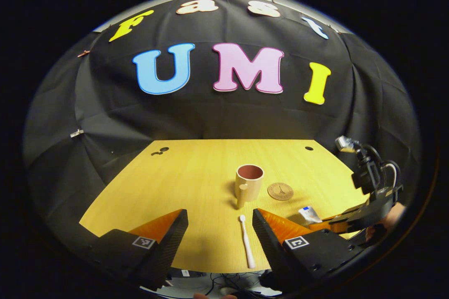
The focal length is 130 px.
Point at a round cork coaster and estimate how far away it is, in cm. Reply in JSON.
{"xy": [279, 190], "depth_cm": 39.4}
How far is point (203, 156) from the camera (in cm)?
61.3
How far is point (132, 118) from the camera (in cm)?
63.5
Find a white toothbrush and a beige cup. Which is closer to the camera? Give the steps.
White toothbrush: pixel (242, 217), depth ≈ 30.7 cm
Beige cup: pixel (249, 172), depth ≈ 39.5 cm
Comparison: 30.7 < 39.5
Closer: white toothbrush
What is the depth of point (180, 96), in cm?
59.2
